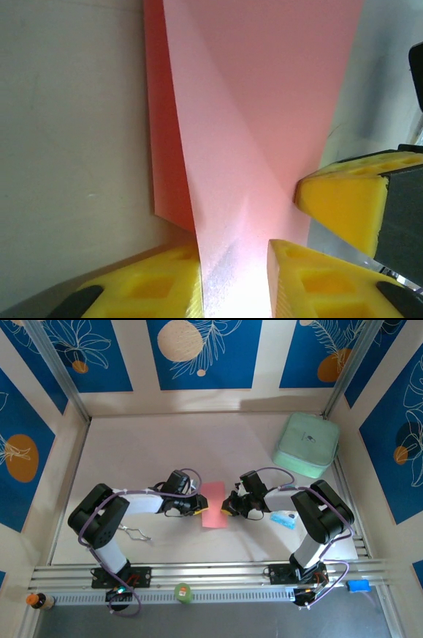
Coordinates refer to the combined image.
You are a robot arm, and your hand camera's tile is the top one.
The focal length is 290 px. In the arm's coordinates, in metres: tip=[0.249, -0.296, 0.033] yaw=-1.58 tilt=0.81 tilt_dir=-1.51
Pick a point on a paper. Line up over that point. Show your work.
Paper: at (256, 118)
Going straight down, the gripper lands at: (209, 234)
Error right in the image ≈ 0.025 m
Error up in the image ≈ 0.037 m
Image right, in the arm's axes = (cos(yaw), sin(yaw)) = (cos(-1.58), sin(-1.58)) = (-0.009, -1.000)
Image up, in the arm's axes = (-sin(yaw), cos(yaw)) = (1.000, -0.009)
Move = error right × image right + error up × image up = 0.025 × (-0.009, -1.000) + 0.037 × (1.000, -0.009) = (0.037, -0.025) m
New position = tip + move = (0.249, -0.296) + (0.037, -0.025) = (0.286, -0.321) m
Distance to move = √(0.037² + (-0.025)²) = 0.045 m
Already lined up (within 0.02 m)? 0.045 ≥ 0.02, so no
